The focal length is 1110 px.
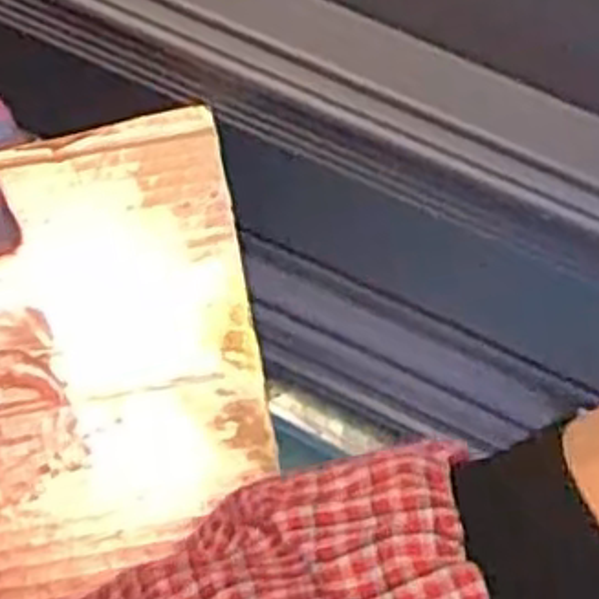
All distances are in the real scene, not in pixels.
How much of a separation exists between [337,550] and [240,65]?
0.587 ft

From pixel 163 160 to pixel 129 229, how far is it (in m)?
0.031

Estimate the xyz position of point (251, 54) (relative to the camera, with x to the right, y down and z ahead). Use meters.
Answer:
(-0.016, -0.086, 0.381)

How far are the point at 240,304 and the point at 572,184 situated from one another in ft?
0.414

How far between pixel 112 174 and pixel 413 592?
0.214m

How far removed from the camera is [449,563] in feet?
0.894

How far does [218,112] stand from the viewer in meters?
0.424

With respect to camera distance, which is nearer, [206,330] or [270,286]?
[206,330]

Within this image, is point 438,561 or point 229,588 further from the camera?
point 229,588

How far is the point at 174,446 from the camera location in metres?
0.402

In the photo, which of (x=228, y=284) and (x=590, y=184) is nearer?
(x=590, y=184)

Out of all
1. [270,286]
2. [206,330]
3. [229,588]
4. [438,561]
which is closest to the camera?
[438,561]

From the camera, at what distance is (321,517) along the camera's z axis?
29.5cm

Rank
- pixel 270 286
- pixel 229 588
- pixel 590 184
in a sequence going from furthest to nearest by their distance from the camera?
pixel 270 286 → pixel 590 184 → pixel 229 588

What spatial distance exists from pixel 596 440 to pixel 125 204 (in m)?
0.211

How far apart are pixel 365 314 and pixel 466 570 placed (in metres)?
0.276

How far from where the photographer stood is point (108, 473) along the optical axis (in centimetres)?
39.6

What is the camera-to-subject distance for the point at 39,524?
390mm

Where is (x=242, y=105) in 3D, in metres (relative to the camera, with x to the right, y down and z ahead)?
(-0.021, -0.074, 0.416)

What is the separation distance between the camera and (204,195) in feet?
1.387

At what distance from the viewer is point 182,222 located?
0.420 meters

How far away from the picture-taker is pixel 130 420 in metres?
0.402

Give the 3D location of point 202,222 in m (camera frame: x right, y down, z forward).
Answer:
(-0.037, -0.029, 0.421)
